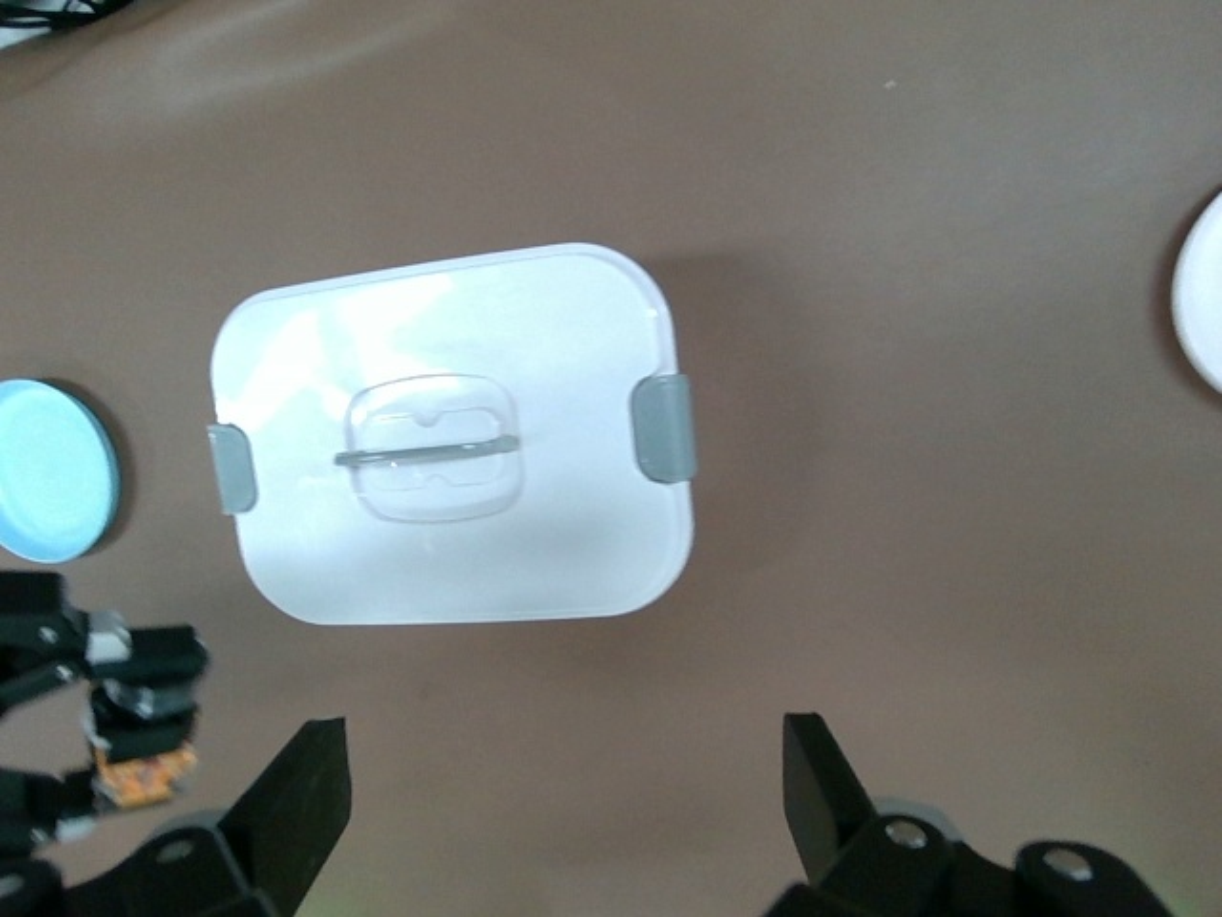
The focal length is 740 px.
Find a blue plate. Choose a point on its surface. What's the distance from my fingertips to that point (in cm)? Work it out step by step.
Where the fingertips would meet: at (566, 730), depth ≈ 16.4 cm
Blue plate: at (58, 453), depth ≈ 74.1 cm
Forward = object depth - fingertip depth = 74.1 - 16.4 = 57.7 cm
Right of the fingertips ≈ -55.3 cm
Down from the fingertips ≈ -6.8 cm
Total distance = √(forward² + right² + down²) = √(57.7² + (-55.3)² + (-6.8)²) = 80.2 cm
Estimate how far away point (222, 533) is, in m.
0.723
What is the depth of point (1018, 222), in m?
0.538
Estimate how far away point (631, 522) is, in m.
0.475
